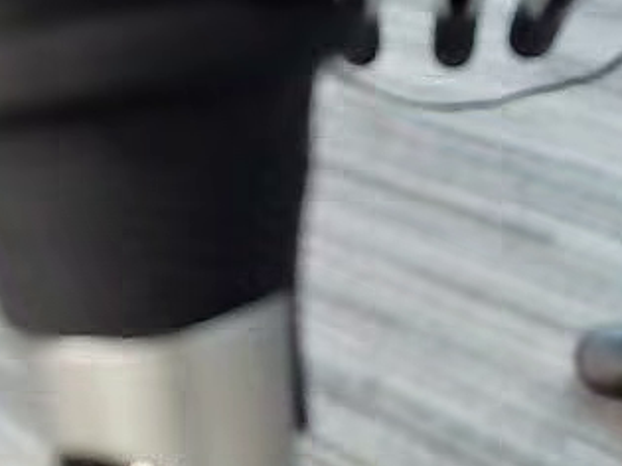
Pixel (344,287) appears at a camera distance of 65.3 centimetres.
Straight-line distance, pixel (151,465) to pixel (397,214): 58.5 centimetres.
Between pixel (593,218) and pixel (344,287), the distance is 26.6 centimetres.
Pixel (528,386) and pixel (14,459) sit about 63.7 centimetres from each other.
